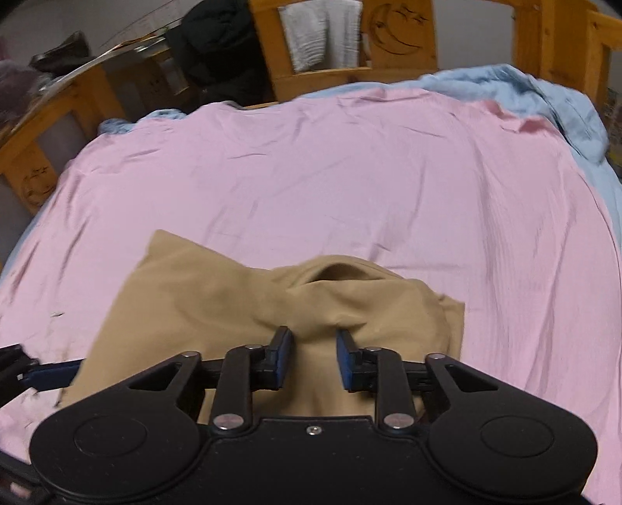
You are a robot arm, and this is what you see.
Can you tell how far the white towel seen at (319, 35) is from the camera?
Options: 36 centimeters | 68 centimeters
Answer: 68 centimeters
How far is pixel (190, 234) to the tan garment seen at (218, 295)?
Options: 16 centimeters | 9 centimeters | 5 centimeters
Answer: 16 centimeters
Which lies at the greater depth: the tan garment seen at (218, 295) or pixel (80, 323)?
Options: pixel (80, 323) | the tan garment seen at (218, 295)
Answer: pixel (80, 323)
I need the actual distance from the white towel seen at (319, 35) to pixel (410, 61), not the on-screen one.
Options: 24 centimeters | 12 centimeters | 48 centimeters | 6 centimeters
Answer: 48 centimeters
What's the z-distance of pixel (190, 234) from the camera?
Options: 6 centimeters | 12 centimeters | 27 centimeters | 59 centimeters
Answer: 27 centimeters
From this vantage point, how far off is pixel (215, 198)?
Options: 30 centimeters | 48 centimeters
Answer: 30 centimeters
